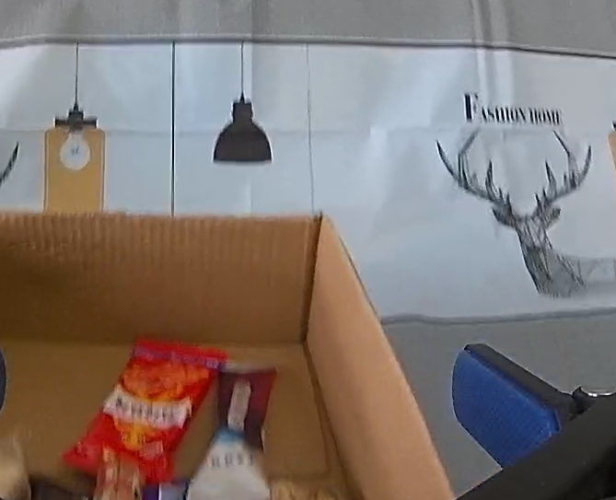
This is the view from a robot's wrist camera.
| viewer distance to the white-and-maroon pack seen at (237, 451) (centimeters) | 35 |
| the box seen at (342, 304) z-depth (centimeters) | 39 |
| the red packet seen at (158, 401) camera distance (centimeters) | 41 |
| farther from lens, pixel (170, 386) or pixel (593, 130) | pixel (593, 130) |
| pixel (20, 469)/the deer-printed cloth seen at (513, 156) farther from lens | deer-printed cloth seen at (513, 156) |
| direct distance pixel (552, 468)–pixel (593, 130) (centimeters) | 74 |
